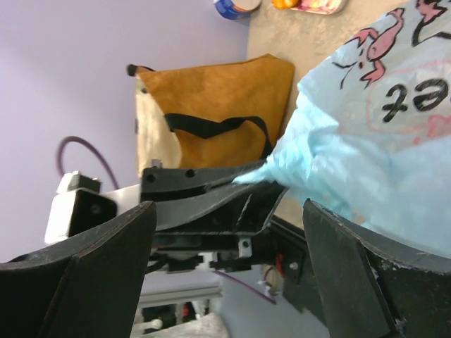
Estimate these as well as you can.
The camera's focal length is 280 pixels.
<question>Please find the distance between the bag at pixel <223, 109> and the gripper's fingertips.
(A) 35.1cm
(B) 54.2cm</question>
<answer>A</answer>
